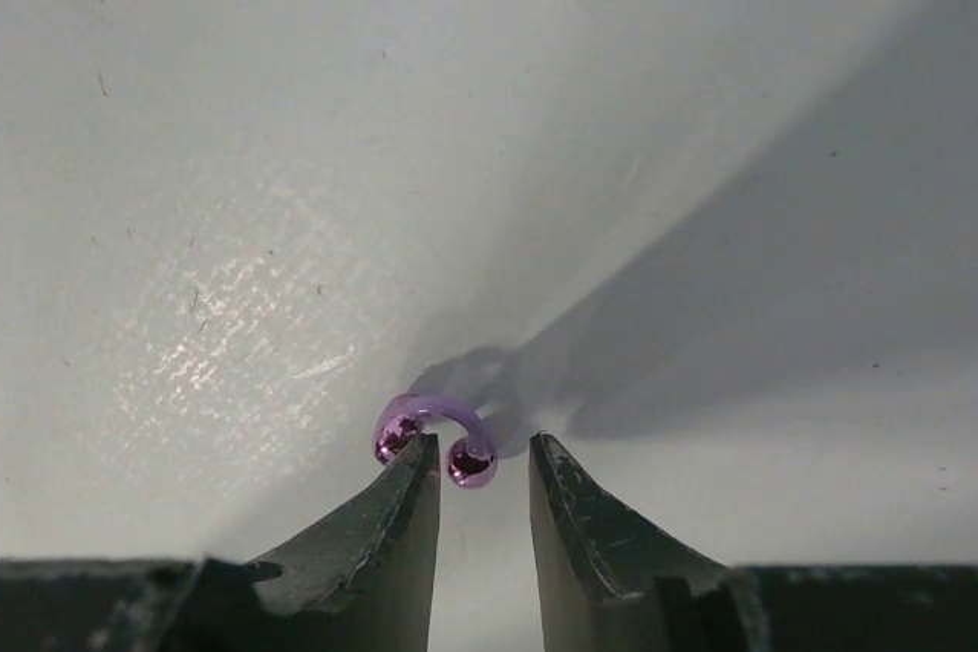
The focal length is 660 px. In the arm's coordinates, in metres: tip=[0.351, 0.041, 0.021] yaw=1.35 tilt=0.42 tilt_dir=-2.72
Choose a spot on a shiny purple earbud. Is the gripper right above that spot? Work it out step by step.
Shiny purple earbud: at (410, 409)
Where the gripper would land: (493, 423)
Gap right in the picture ≈ -0.020 m
Gap up in the picture ≈ 0.003 m
Picture right, in the arm's axes = (cos(yaw), sin(yaw)) = (cos(1.35), sin(1.35)) = (0.219, 0.976)
Picture up, in the arm's axes = (-sin(yaw), cos(yaw)) = (-0.976, 0.219)
Move = gap right × picture right + gap up × picture up = -0.020 × (0.219, 0.976) + 0.003 × (-0.976, 0.219) = (-0.007, -0.019) m
New position = tip + move = (0.351, 0.041) + (-0.007, -0.019) = (0.344, 0.022) m
Length of the move = √((-0.007)² + (-0.019)²) = 0.02025 m
Lined up (within 0.02 m)? 0.02025 ≥ 0.02, so no
